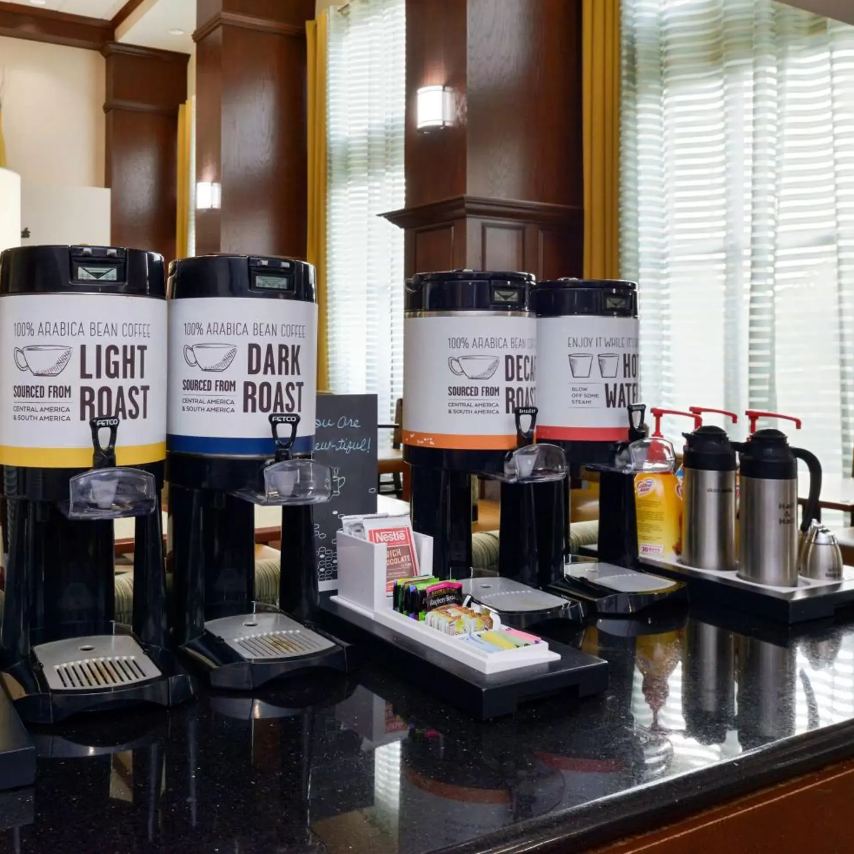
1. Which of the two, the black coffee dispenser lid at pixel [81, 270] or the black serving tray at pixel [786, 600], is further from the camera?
the black serving tray
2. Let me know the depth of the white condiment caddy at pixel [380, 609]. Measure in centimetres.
174.0 centimetres
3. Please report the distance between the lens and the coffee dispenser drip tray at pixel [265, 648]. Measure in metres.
1.628 metres
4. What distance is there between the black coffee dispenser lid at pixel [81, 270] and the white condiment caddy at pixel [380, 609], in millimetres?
637 millimetres
